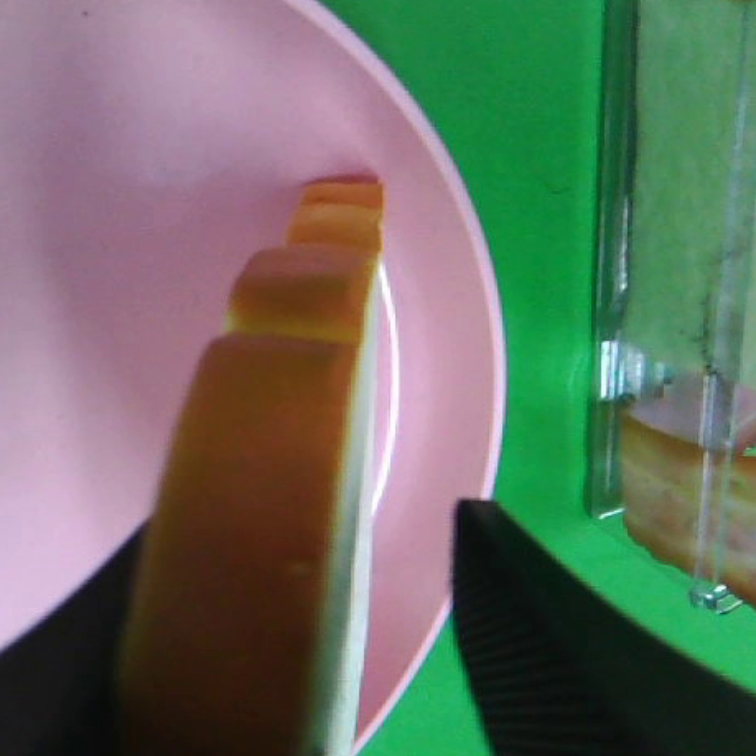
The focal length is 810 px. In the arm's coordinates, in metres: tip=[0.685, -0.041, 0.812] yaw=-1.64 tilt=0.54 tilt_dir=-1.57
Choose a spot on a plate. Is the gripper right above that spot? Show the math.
Plate: at (48, 170)
Spot straight below the gripper: (142, 395)
Error right in the picture ≈ -0.016 m
Error up in the picture ≈ 0.049 m
Picture right, in the arm's axes = (cos(yaw), sin(yaw)) = (cos(-1.64), sin(-1.64)) = (-0.069, -0.998)
Picture up, in the arm's axes = (-sin(yaw), cos(yaw)) = (0.998, -0.069)
Move = error right × picture right + error up × picture up = -0.016 × (-0.069, -0.998) + 0.049 × (0.998, -0.069) = (0.050, 0.013) m
Goal = tip + move = (0.685, -0.041) + (0.050, 0.013) = (0.735, -0.028) m
Length of the move = √(0.050² + 0.013²) = 0.052 m
Lined up (within 0.02 m)? 0.052 ≥ 0.02, so no
